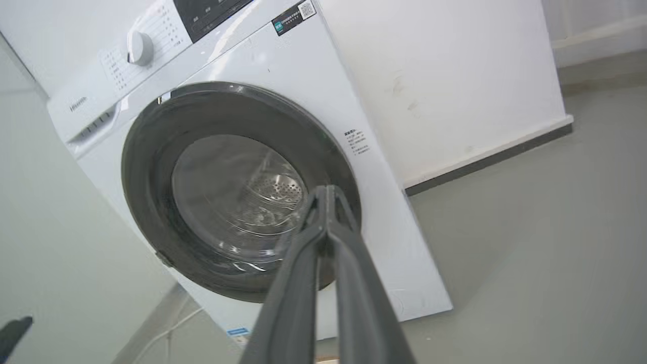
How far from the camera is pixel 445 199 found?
3.243 ft

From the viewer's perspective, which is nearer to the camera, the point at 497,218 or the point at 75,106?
the point at 75,106

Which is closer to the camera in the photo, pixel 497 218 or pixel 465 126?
pixel 497 218

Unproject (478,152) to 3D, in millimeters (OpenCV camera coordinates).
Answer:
(646, -113, 1005)

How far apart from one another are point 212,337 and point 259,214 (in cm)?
70.4

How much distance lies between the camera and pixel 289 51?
38.9 centimetres

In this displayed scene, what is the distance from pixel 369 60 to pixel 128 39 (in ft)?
2.469

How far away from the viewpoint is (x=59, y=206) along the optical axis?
103.6 cm

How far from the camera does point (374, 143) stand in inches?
17.03

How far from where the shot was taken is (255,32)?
38.6 cm

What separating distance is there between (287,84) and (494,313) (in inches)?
26.23

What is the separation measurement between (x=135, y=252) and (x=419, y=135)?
147.9 cm

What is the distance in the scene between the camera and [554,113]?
0.907 metres

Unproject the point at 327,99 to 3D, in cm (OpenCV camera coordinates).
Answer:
(1.1, -13.3, 41.1)

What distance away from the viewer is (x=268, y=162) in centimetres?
53.2

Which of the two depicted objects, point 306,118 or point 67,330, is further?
point 67,330

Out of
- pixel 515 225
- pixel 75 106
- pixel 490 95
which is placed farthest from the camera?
pixel 490 95

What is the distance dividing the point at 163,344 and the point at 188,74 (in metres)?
1.221

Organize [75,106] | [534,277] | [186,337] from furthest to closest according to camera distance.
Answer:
[186,337] > [534,277] > [75,106]

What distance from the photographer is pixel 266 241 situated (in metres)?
0.617

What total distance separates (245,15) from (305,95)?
0.148 metres

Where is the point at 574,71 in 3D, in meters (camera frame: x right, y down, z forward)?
(1.291, -0.553, 1.196)

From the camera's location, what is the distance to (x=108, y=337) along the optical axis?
1.021 m
